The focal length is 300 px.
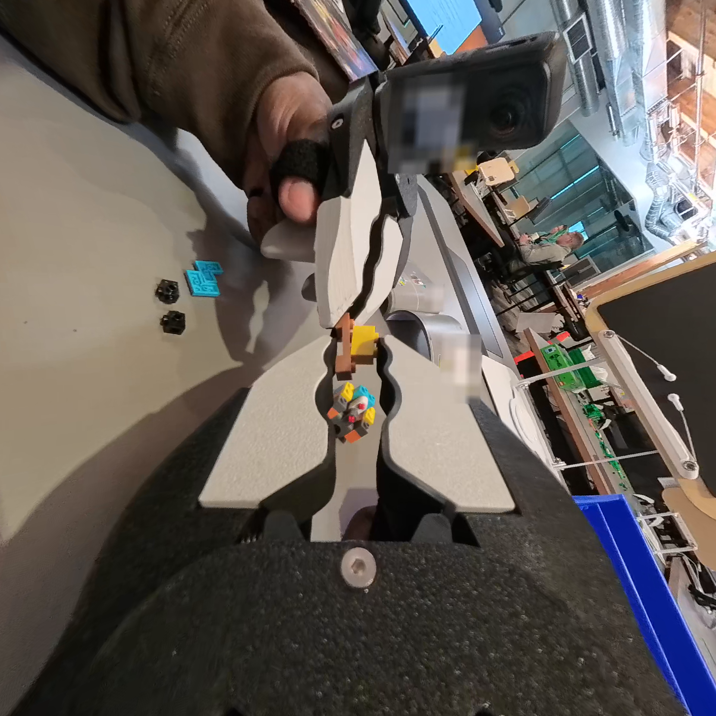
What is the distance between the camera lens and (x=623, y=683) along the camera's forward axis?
1.56 inches

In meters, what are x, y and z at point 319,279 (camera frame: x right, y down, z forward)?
(-0.017, -0.035, 0.134)

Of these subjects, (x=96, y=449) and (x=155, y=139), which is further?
(x=155, y=139)

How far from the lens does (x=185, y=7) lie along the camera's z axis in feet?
0.513

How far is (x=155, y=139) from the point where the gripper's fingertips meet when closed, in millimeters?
216

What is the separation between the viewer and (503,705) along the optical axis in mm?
38

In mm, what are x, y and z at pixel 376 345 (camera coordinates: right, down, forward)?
(8, -5, 129)

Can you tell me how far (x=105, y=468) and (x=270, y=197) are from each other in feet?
0.565

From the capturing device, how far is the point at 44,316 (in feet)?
0.425

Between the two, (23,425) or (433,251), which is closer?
(23,425)

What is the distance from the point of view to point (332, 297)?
133 mm

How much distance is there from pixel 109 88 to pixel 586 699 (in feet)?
1.022

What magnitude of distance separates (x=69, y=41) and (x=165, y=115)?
0.157 ft

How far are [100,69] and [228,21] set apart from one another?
84 mm

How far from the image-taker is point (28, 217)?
5.52 inches

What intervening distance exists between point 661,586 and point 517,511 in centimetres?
36.4

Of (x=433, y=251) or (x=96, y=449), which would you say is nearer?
(x=96, y=449)

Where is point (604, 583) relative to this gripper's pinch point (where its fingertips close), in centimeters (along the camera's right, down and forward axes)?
(4.3, 4.8, -9.2)

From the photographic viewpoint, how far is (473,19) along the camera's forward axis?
393.0 cm

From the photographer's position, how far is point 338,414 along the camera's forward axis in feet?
0.666

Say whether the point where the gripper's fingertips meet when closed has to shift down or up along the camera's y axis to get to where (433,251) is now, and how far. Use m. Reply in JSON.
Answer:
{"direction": "up", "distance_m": 0.194}

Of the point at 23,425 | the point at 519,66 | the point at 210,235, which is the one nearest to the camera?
the point at 23,425

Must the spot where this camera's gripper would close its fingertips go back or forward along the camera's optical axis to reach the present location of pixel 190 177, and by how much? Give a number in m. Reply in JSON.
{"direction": "forward", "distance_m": 0.076}

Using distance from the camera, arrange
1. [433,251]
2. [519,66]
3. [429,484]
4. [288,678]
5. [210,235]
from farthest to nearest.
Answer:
[433,251]
[210,235]
[519,66]
[429,484]
[288,678]

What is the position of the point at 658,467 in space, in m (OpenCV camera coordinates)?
(1.713, 0.624, 1.714)

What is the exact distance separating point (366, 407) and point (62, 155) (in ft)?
0.735

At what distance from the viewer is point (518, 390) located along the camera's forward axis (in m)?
0.541
